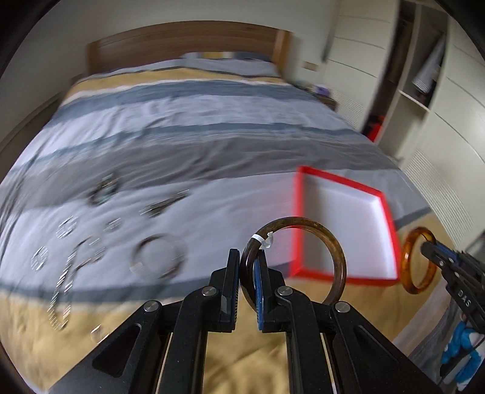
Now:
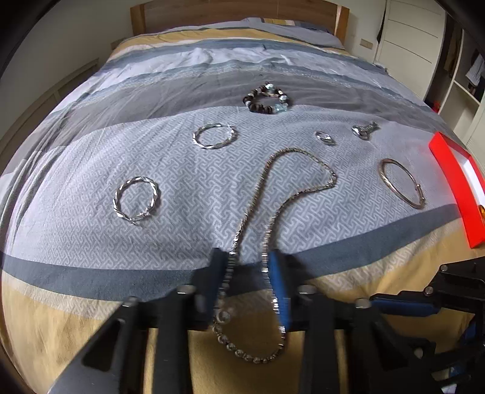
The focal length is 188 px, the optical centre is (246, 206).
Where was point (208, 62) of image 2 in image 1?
[104, 135]
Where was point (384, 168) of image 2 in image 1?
[144, 245]
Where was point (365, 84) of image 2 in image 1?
[245, 126]
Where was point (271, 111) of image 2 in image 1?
[97, 204]
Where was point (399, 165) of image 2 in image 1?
[170, 238]
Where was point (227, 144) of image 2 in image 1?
[68, 234]
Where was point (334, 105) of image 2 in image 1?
[150, 183]
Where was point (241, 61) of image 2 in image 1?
[125, 132]
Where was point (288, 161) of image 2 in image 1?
[84, 246]
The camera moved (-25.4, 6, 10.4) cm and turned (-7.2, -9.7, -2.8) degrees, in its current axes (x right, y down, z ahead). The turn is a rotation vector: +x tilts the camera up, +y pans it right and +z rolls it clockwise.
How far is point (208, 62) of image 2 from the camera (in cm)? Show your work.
Match in image 1: (104, 135)
Lens distortion: too large to triangulate
Depth by eye ≈ 34.9 cm
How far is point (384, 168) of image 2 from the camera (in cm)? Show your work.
Match in image 1: (144, 245)
Lens distortion: too large to triangulate
Depth by eye ≈ 15.9 cm
